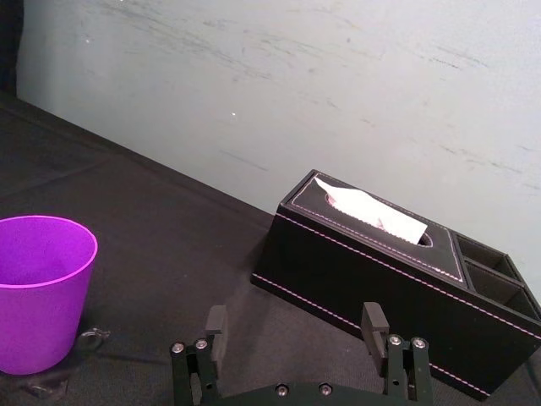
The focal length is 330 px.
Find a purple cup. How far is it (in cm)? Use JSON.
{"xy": [47, 253], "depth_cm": 21.6}
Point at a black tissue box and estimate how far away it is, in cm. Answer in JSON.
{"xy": [445, 289], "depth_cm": 27.2}
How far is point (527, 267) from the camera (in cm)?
63.4
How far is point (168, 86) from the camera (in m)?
0.740
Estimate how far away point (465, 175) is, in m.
0.609
